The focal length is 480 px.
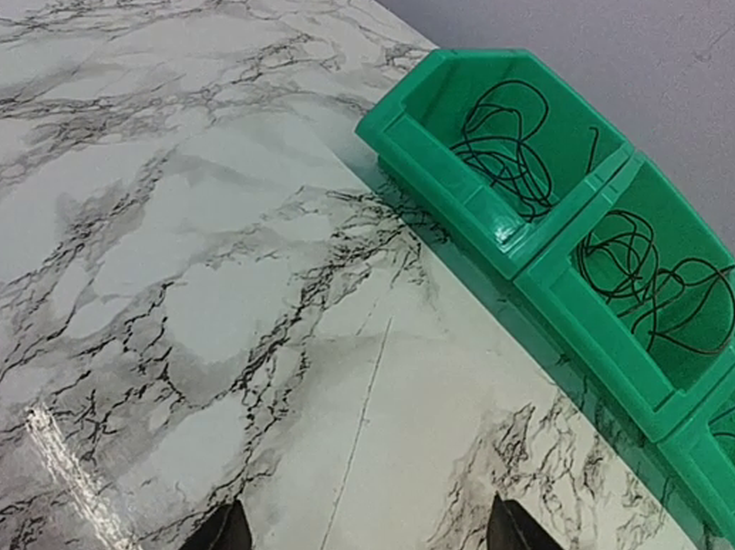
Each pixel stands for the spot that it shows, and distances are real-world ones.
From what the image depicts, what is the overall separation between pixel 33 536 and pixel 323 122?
0.271 m

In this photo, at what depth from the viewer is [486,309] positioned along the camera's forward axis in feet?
0.843

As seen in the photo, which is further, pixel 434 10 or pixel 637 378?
pixel 434 10

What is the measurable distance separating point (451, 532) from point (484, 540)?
0.66 inches

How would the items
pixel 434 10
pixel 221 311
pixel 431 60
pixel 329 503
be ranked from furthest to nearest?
pixel 434 10 → pixel 431 60 → pixel 221 311 → pixel 329 503

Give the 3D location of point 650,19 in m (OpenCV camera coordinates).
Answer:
(0.287, -0.260, 0.382)

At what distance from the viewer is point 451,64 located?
0.260 m

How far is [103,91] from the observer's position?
234 mm

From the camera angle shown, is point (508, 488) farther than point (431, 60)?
No

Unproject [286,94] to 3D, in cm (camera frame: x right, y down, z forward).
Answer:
(-5.4, -12.0, 30.2)

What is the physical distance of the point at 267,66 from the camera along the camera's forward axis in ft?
1.035

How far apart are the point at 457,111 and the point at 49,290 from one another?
271 millimetres

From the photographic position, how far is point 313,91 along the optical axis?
1.043 feet

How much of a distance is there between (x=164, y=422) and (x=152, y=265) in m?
0.068

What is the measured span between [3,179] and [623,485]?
351 millimetres

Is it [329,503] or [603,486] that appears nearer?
[329,503]

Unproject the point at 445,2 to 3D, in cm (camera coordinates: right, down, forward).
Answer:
(9.4, -32.8, 51.0)

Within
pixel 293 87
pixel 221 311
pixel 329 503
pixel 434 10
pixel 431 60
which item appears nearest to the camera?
pixel 329 503

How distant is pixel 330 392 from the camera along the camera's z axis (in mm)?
188

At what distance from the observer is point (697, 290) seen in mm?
304

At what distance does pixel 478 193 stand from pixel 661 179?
17.7 centimetres

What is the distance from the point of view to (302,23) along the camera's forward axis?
38.5cm

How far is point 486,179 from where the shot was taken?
336 millimetres
